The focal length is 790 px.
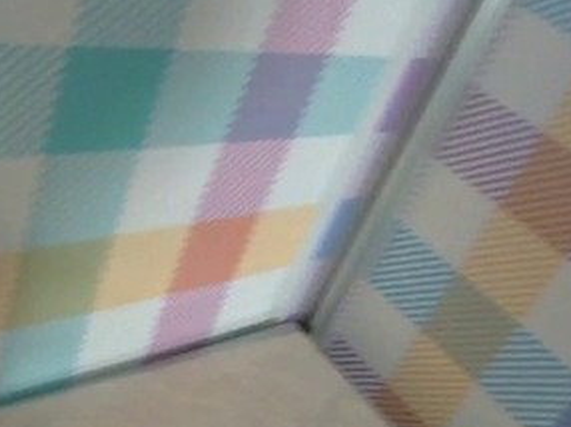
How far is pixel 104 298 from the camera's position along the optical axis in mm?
707

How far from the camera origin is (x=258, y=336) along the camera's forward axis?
35.59 inches

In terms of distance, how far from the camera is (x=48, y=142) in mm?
558

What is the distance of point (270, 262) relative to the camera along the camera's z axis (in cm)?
86.2

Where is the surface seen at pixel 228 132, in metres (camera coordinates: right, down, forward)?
(-0.050, -0.069, 0.683)

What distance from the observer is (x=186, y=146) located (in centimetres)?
65.8

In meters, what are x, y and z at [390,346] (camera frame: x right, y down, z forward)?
(0.123, 0.158, 0.929)

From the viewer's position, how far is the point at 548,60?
0.765 m

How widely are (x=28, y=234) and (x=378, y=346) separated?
1.586 feet

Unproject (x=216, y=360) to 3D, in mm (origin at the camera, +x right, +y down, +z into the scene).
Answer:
(-75, 159, 838)

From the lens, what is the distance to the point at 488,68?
0.808m

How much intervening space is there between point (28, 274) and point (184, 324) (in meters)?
0.231

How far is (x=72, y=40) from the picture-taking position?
51.9 centimetres

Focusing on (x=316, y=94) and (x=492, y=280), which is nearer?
(x=316, y=94)

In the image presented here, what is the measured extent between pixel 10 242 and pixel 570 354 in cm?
53.7

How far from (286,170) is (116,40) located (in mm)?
270

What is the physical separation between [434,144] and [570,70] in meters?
0.161

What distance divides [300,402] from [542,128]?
1.216ft

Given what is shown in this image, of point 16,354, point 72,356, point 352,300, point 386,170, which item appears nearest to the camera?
point 16,354

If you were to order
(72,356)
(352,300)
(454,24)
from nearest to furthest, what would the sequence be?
(72,356), (454,24), (352,300)

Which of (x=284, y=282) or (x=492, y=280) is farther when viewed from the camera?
(x=284, y=282)

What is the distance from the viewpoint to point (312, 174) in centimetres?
81.2
